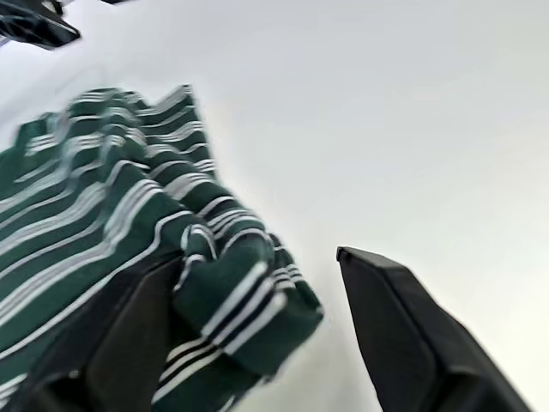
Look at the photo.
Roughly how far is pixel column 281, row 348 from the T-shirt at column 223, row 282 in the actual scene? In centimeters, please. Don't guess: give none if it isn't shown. 2.7
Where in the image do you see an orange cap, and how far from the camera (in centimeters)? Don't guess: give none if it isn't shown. none
